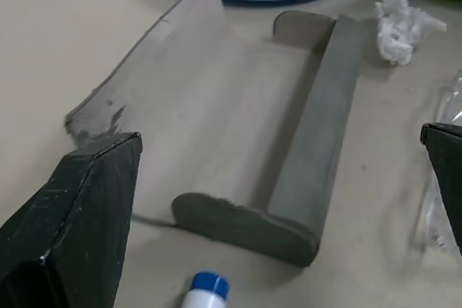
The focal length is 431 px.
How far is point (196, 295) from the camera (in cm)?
13.6
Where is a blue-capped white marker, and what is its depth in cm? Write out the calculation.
Pixel: (202, 296)
Edges: (187, 294), (226, 303)
Apparent size = √((226 − 187)² + (303 − 294)²) = 40 px
Real size ≈ 1.3 cm
Depth = focal length × real size / apparent size = 431 × 1.3 / 40 = 14.0 cm
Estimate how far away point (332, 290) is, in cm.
14.3
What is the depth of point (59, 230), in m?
0.062
